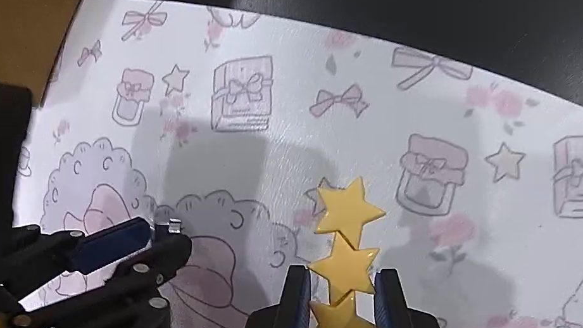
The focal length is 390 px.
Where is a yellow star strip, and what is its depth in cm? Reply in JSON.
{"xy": [348, 211], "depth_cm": 12.6}
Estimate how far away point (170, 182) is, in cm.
21.6
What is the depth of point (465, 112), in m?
0.185
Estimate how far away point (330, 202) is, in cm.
12.7
